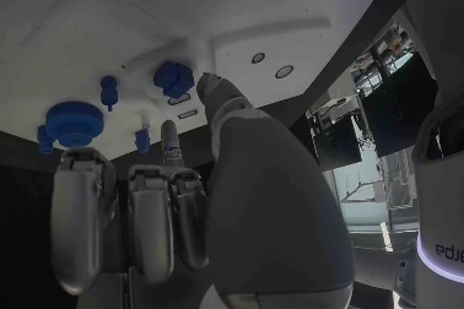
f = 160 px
If the gear at 74,122 were turned to face toward the round knob at 174,77, which way would it face in the image, left or right?
right

Suppose the robot picks up the round knob at 174,77, then the gear at 74,122. Which way does its hand move between the picks, left or right?
left

